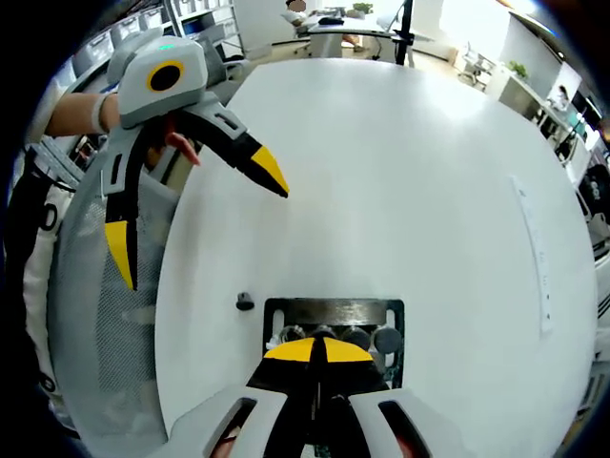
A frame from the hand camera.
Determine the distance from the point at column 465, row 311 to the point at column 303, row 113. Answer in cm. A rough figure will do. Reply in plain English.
roughly 37 centimetres
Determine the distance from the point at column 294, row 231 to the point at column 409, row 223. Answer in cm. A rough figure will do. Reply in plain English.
roughly 13 centimetres
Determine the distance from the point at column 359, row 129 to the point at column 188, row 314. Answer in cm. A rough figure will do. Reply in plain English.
roughly 34 centimetres
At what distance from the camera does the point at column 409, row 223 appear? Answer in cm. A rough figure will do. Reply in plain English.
The depth is 21 centimetres.
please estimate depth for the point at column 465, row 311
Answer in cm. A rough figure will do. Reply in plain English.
Roughly 17 centimetres from the viewpoint.
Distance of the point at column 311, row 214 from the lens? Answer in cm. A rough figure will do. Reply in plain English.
22 centimetres, roughly.
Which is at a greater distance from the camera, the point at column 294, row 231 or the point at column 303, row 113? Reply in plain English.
That would be the point at column 303, row 113.
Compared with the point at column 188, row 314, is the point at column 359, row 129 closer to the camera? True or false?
false
